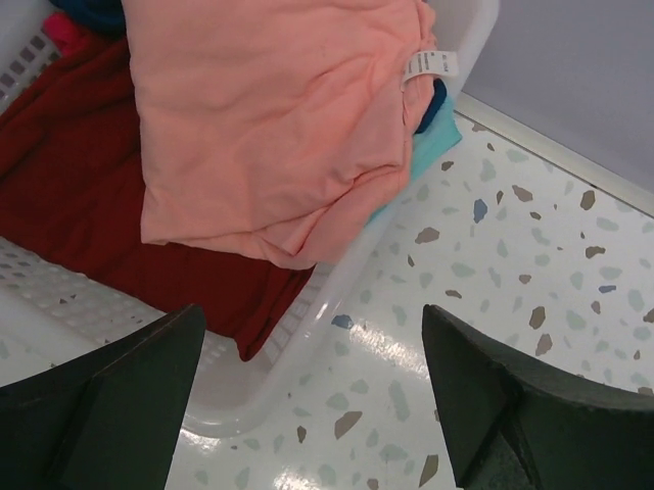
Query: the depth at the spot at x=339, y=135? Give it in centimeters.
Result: Approximately 25.2 centimeters.
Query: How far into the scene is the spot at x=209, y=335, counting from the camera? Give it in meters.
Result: Roughly 0.296 meters.
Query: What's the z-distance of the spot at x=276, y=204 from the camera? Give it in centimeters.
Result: Maybe 25.5 centimeters.
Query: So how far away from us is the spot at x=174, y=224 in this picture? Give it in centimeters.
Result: It's 27.3 centimeters away.
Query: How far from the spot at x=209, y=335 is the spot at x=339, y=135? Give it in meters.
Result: My estimate is 0.173 meters.
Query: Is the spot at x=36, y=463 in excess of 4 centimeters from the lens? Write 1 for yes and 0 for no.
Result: 1
